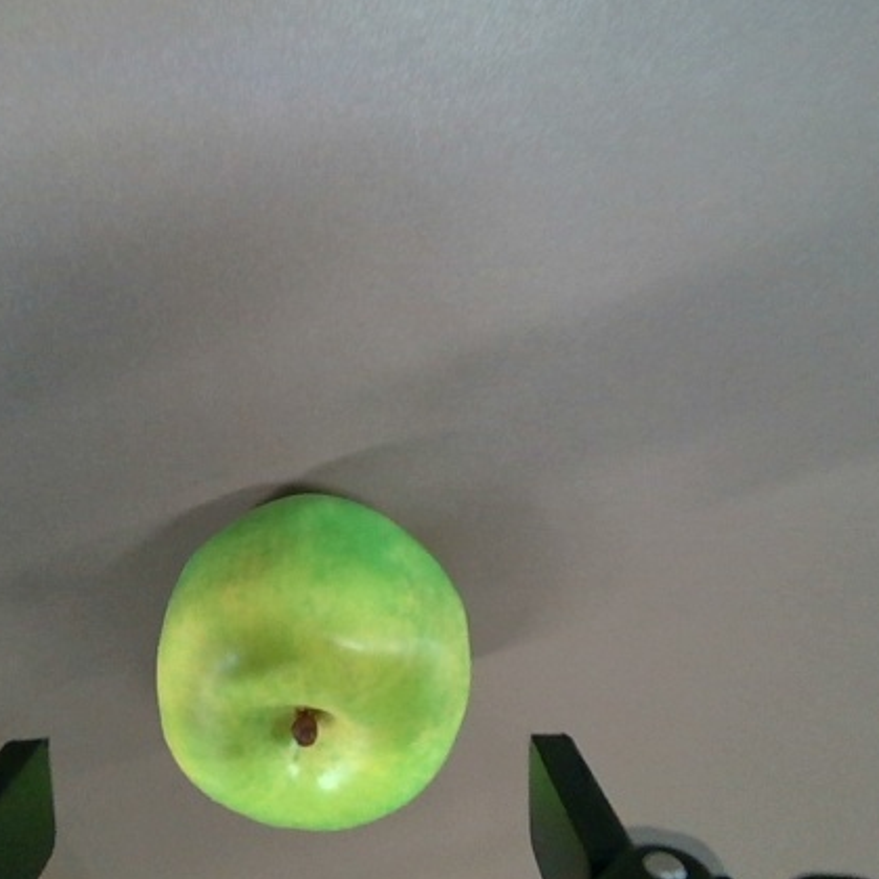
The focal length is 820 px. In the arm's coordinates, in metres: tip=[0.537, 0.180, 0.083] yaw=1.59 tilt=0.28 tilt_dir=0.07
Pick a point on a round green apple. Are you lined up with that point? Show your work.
Round green apple: at (313, 647)
Going straight down, the gripper lands at: (294, 691)
Gap right in the image ≈ 0.004 m
Gap up in the image ≈ 0.010 m
Image right, in the arm's axes = (cos(yaw), sin(yaw)) = (cos(1.59), sin(1.59)) = (-0.019, 1.000)
Image up, in the arm's axes = (-sin(yaw), cos(yaw)) = (-1.000, -0.019)
Move = gap right × image right + gap up × image up = 0.004 × (-0.019, 1.000) + 0.010 × (-1.000, -0.019) = (-0.010, 0.004) m
New position = tip + move = (0.537, 0.180) + (-0.010, 0.004) = (0.527, 0.184) m
Length of the move = √((-0.010)² + 0.004²) = 0.011 m
Lined up (within 0.02 m)? 0.011 < 0.02, so yes
